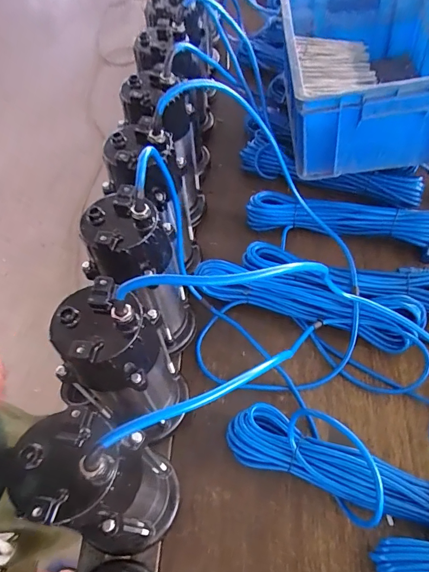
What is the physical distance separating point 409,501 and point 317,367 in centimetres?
21.7

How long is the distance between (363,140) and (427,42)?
0.316 metres

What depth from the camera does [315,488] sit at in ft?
1.509

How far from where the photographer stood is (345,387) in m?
0.532

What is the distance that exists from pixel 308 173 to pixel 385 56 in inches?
15.83

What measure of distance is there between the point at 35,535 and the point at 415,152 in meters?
0.822

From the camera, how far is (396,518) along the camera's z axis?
41.4 centimetres

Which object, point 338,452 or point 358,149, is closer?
point 338,452

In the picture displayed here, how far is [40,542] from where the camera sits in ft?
1.539

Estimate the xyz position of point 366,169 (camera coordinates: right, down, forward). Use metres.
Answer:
(0.275, -0.203, 0.708)

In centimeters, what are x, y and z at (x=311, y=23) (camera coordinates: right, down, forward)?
(21.7, -56.6, 92.3)

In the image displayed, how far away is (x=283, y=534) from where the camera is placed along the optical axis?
434 millimetres

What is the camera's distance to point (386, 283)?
59.5 centimetres

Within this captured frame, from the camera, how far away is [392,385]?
52.4 centimetres

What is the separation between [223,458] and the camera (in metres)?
0.493

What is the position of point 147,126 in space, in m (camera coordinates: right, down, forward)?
(-0.080, -0.192, 0.514)

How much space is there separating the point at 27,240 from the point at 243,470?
1685 millimetres

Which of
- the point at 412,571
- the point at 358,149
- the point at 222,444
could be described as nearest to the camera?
the point at 412,571

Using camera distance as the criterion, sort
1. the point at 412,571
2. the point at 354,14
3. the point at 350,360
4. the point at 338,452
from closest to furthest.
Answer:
1. the point at 412,571
2. the point at 338,452
3. the point at 350,360
4. the point at 354,14

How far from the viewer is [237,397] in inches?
21.32

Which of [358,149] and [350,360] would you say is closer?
[350,360]

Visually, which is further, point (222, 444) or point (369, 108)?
point (369, 108)

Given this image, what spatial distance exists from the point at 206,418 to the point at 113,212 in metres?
0.296
